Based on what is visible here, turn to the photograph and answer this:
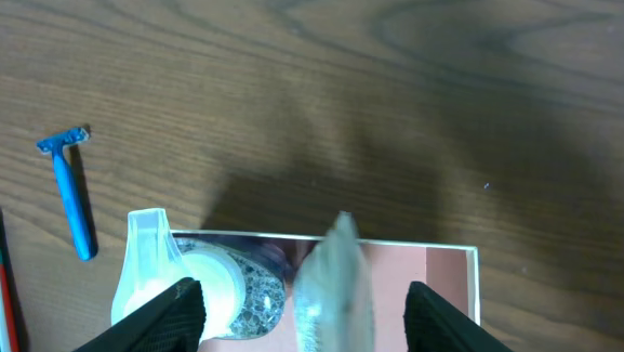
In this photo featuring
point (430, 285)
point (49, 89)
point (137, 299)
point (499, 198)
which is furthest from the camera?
point (49, 89)

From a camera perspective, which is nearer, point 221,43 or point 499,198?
point 499,198

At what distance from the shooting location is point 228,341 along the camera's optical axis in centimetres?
27.7

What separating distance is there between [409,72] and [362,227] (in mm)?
143

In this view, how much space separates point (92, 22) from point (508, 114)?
392 mm

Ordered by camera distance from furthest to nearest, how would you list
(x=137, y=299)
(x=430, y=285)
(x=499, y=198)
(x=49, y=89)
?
1. (x=49, y=89)
2. (x=499, y=198)
3. (x=430, y=285)
4. (x=137, y=299)

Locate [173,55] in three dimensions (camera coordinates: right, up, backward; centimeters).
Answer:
(-12.8, 11.1, -32.1)

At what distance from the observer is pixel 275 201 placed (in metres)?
0.30

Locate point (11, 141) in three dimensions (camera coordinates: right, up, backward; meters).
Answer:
(-0.277, 0.032, -0.310)

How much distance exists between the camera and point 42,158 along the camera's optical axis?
0.31 m

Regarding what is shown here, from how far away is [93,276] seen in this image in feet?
0.95

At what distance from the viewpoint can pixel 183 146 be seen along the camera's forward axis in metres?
0.31

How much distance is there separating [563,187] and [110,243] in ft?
1.26

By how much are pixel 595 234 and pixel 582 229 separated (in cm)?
1.0

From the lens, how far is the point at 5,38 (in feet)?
1.08

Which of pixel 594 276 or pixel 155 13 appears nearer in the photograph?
pixel 594 276

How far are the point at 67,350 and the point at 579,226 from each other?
1.412 ft

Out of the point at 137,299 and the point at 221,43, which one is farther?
the point at 221,43

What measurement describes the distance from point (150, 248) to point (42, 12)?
0.35 metres

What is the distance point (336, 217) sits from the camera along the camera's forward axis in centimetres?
29.3

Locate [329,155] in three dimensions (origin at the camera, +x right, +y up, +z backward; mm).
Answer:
(15, 18, -302)

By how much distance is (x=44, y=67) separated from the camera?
322mm

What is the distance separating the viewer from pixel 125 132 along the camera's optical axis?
0.31 meters
